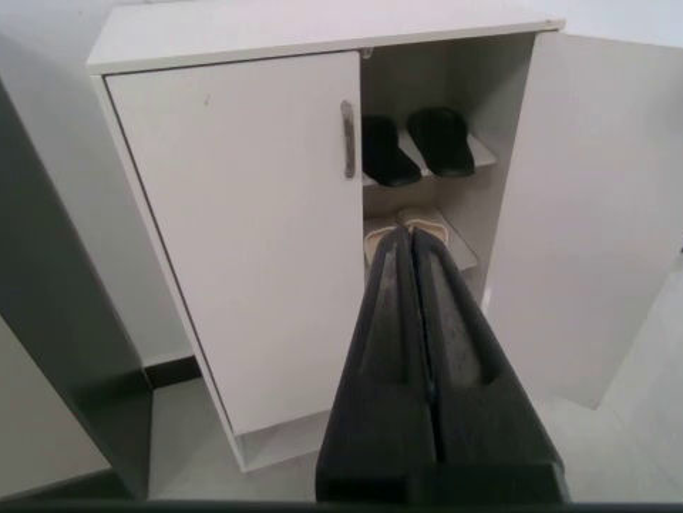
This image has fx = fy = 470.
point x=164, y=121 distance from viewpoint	47.8 cm
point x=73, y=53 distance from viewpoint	67.7 cm
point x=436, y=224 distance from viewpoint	88.5 cm
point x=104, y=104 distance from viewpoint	45.4 cm
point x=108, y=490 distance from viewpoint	84.9 cm
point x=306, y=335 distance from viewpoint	72.3 cm
